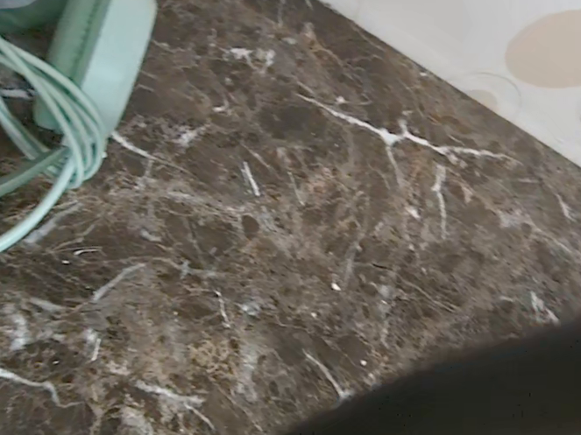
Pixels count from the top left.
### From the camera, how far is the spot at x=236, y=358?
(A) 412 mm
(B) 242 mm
(A)

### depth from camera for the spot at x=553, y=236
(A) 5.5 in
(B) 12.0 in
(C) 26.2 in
(C)

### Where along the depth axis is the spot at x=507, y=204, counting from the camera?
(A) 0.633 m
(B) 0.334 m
(A)

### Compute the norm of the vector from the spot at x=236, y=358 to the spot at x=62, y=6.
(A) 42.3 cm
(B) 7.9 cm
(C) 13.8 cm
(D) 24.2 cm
(D)

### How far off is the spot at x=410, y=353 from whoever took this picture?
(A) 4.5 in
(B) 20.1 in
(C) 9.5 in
(B)

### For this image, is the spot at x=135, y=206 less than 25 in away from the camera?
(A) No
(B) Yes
(B)

